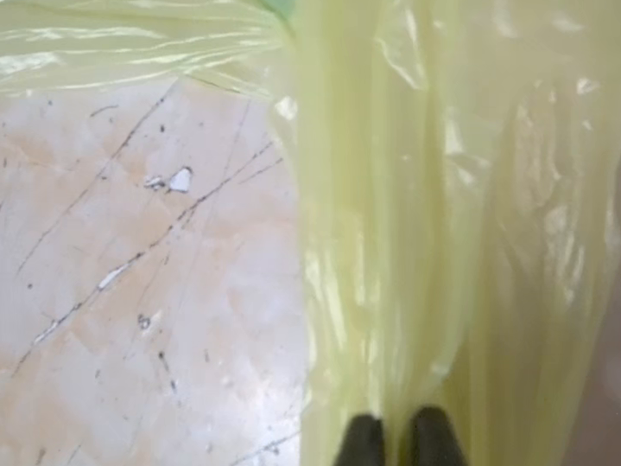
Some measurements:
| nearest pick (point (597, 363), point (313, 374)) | point (597, 363) |
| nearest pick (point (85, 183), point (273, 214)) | point (273, 214) |
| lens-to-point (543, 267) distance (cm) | 11.2 |
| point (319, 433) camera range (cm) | 13.8 |
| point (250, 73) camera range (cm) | 14.6 |
